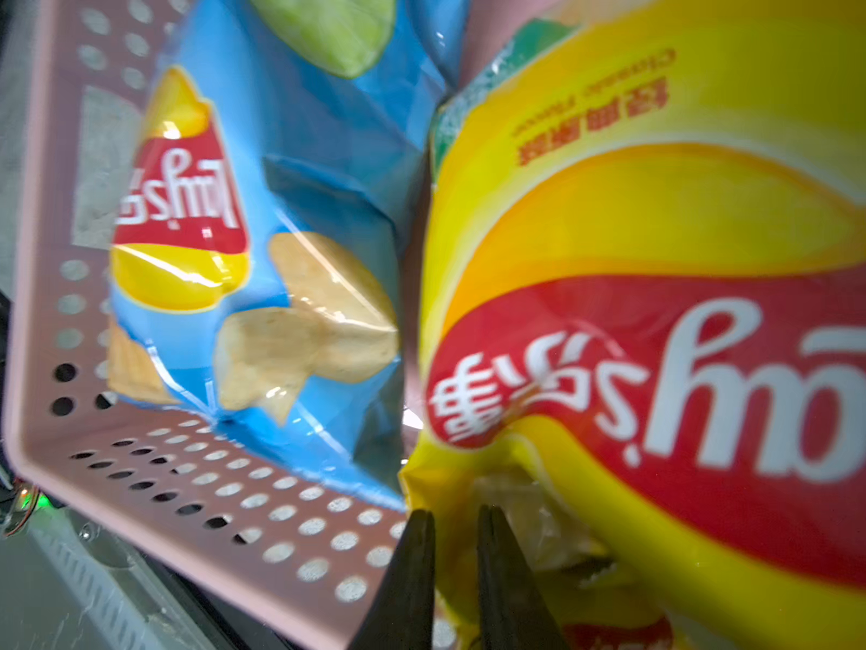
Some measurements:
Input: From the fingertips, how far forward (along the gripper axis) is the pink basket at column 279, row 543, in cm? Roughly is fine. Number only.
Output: 3
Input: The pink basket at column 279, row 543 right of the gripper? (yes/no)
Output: No
